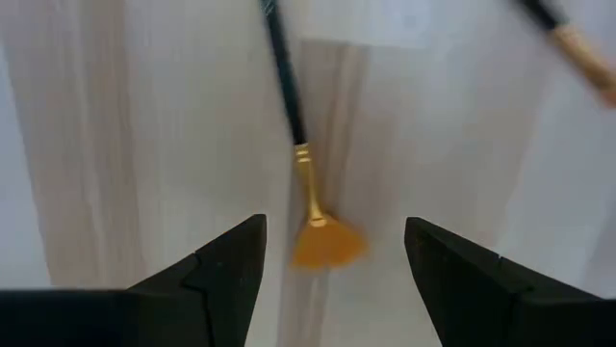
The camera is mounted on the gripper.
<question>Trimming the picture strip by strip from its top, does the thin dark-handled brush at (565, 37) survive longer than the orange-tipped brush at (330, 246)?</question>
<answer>no</answer>
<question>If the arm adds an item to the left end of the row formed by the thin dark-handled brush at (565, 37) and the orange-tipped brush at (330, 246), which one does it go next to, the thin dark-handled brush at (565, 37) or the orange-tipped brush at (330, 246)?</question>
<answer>the orange-tipped brush</answer>
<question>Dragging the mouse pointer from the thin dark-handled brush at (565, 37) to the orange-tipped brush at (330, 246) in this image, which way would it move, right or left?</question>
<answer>left</answer>
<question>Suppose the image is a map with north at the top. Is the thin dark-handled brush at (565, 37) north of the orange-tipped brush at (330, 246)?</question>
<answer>yes</answer>
